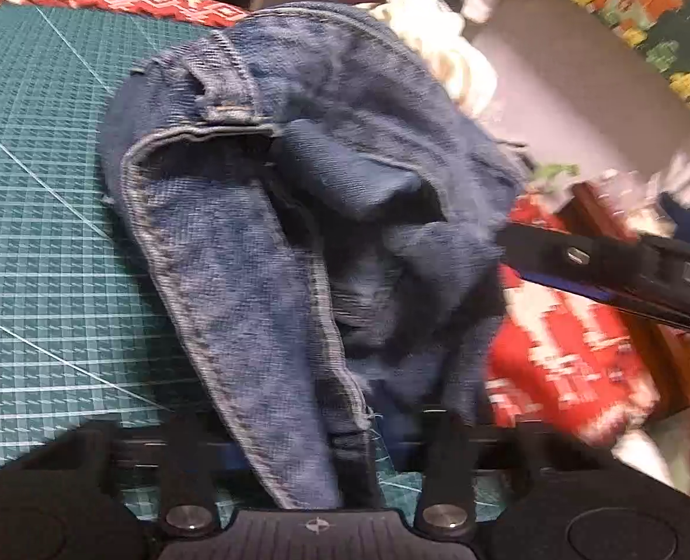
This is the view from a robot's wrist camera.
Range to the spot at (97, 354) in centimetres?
13.4
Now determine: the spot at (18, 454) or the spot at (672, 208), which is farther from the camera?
spot at (672, 208)
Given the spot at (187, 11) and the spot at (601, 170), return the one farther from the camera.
spot at (601, 170)
